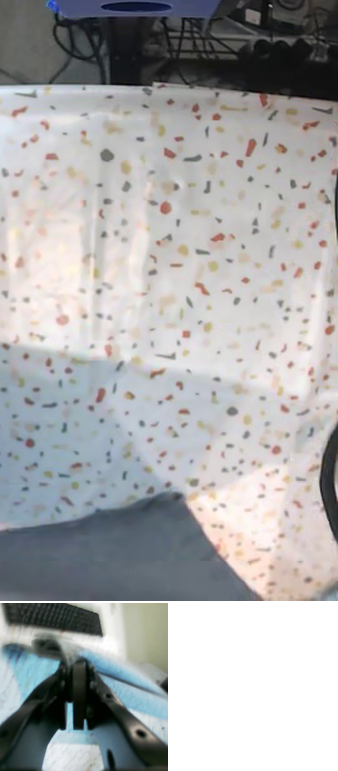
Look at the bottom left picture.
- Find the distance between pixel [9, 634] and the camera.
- approximately 38.5 centimeters
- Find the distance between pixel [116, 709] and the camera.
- approximately 7.8 centimeters
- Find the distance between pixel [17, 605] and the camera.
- approximately 41.9 centimeters
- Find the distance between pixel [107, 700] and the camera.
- approximately 8.5 centimeters
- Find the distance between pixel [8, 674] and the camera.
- approximately 37.4 centimeters
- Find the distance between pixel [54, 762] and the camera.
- approximately 44.4 centimeters
